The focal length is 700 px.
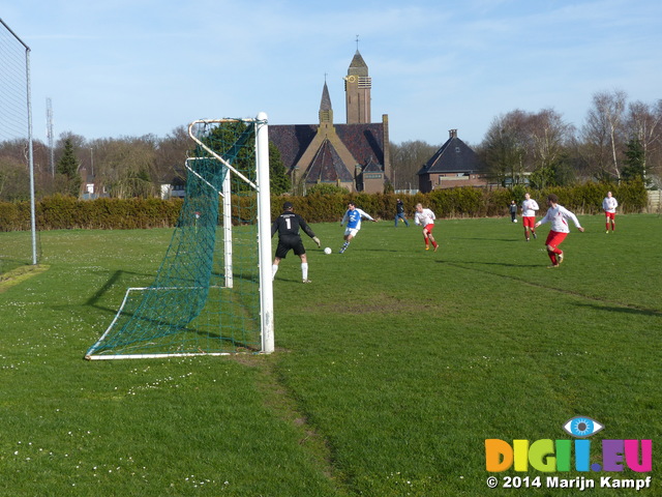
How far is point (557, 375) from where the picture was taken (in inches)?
290

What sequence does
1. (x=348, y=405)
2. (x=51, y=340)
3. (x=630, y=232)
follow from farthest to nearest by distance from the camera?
(x=630, y=232), (x=51, y=340), (x=348, y=405)

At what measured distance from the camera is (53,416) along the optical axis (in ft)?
20.5

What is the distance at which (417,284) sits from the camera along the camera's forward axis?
608 inches

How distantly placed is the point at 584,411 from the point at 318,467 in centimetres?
256

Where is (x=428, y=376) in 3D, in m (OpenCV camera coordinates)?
(1.05, 1.37, 7.48)

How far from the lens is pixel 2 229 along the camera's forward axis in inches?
1491

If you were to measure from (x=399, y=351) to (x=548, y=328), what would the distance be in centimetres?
261

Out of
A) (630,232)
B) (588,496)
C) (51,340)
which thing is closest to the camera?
(588,496)

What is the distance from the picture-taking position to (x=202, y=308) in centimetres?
1220

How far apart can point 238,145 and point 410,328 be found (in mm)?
4030

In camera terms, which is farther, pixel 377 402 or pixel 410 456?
pixel 377 402

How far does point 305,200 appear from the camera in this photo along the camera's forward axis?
52.7m

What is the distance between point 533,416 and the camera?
596 cm

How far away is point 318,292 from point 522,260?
26.6 ft

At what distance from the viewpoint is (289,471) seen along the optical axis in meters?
4.94

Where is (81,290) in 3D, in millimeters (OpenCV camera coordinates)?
(-5511, 924, 15352)

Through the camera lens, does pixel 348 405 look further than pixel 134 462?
Yes

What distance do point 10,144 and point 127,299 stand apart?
27.6 ft

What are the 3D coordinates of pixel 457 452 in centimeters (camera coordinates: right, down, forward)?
(95, 153, 520)

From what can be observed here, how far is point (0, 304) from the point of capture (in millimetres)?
13250

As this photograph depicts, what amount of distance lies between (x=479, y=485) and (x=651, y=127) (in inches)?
3008

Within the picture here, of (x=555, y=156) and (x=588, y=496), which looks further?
(x=555, y=156)
